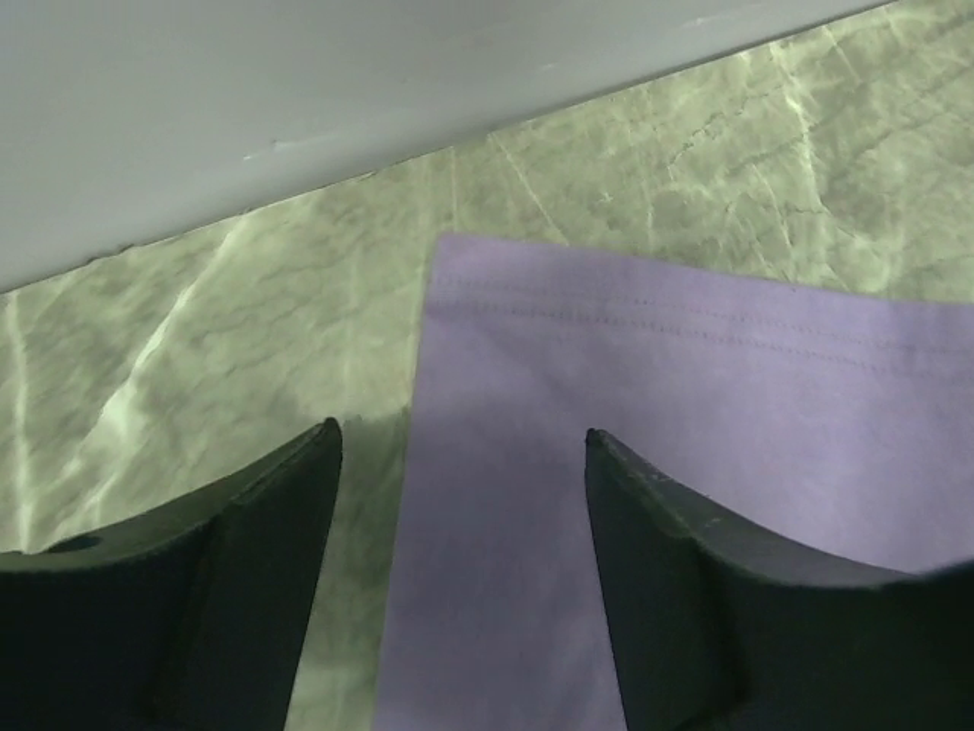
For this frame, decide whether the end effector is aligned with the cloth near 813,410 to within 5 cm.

no

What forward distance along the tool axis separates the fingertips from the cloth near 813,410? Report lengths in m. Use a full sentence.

In the gripper's forward direction, the gap from the tips to the cloth near 813,410 measures 0.015 m.

